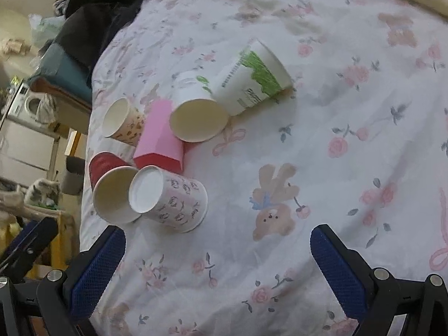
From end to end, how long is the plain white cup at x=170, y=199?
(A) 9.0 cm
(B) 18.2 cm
A
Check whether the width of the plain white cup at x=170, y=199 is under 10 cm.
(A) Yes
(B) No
A
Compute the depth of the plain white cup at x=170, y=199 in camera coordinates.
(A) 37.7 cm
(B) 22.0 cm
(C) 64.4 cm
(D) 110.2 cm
B
